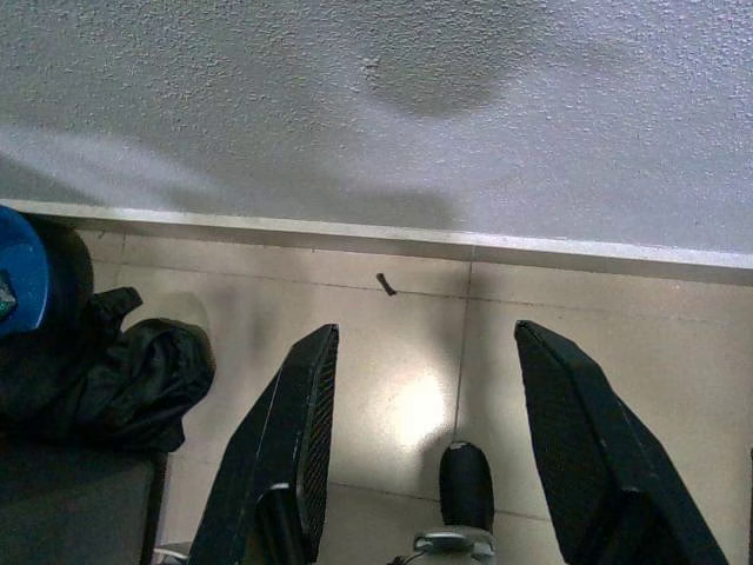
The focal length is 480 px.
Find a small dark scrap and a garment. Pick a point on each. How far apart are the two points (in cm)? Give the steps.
Small dark scrap: at (391, 291), depth ≈ 72.7 cm
Garment: at (90, 383), depth ≈ 69.7 cm
Offset across the image ≈ 46.1 cm
Depth offset = 72.7 − 69.7 = 3.0 cm
Total distance = √(offset across the image² + depth offset²) = √(46.1² + 3.0²) = 46.2 cm
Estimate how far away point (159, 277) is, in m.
0.791
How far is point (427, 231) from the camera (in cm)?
61.7
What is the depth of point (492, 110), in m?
0.317
